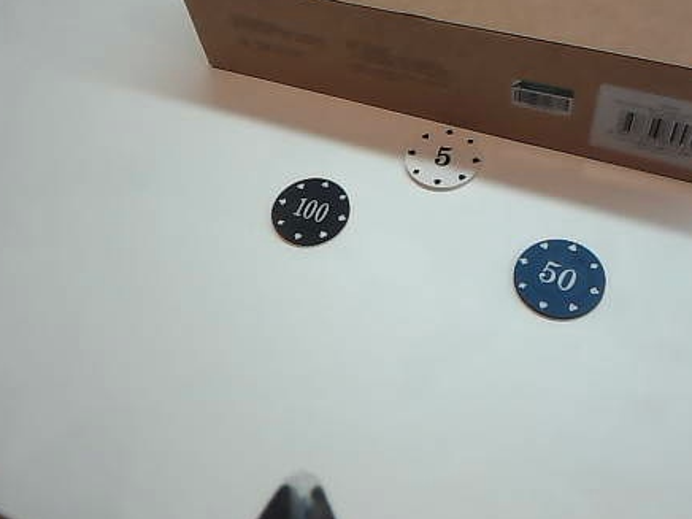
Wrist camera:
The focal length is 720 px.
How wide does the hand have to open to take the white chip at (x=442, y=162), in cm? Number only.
3.6
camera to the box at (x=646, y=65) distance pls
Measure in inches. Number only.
11.6
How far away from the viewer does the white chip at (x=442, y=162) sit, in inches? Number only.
14.0
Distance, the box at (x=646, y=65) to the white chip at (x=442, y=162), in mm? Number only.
105
